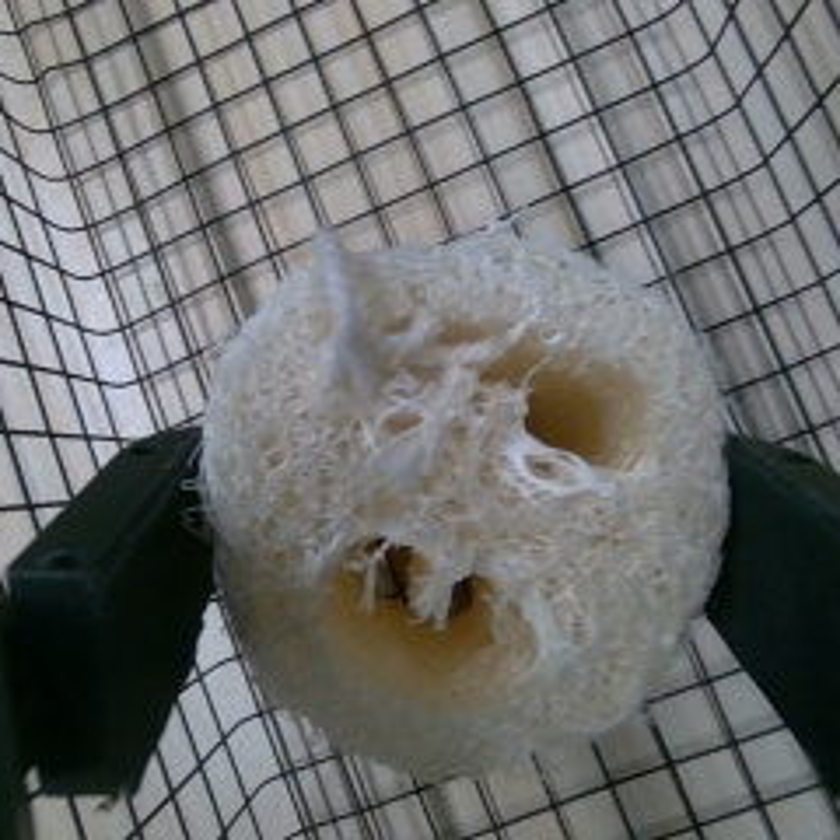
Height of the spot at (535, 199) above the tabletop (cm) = 0
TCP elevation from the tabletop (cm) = 5
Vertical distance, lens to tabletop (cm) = 17
